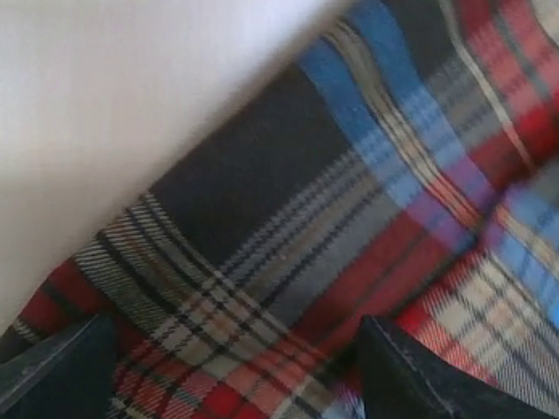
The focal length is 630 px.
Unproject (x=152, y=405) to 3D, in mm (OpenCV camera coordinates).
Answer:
(-30, 46, 143)

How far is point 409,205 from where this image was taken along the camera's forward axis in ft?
0.485

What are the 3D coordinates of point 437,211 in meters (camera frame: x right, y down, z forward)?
(0.037, 0.001, 0.150)

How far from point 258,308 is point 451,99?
65mm

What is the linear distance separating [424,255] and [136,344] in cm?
7.1

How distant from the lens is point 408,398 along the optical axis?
10.4 centimetres

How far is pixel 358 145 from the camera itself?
142 mm

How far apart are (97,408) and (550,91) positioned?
0.417 ft

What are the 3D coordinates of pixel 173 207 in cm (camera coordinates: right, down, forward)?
(-2.3, 0.0, 13.5)

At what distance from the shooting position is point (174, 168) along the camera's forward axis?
0.136 metres

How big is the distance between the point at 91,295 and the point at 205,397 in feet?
0.119

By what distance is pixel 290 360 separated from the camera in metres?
0.149

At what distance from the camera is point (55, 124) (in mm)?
133

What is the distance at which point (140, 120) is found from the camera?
13.8cm

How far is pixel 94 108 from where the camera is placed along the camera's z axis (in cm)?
13.4

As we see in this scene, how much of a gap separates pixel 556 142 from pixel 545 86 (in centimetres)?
1.5

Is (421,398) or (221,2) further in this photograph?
(221,2)

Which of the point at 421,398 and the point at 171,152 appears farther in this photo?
the point at 171,152

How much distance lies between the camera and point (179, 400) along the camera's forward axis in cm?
14.4

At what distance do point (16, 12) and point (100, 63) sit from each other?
0.019 meters

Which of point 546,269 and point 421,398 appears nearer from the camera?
point 421,398
